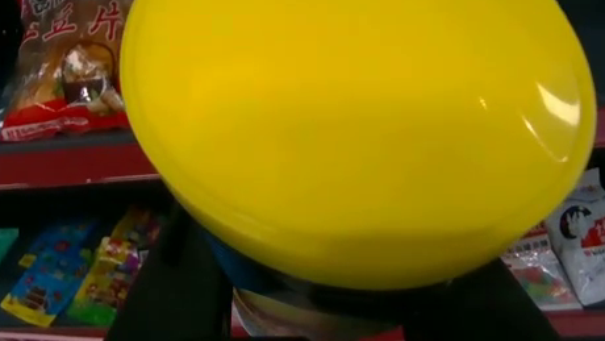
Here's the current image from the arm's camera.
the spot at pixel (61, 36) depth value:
454 mm
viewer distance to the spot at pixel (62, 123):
442 mm
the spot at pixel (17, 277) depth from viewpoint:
810 mm
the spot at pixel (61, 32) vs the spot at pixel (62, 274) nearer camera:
the spot at pixel (61, 32)
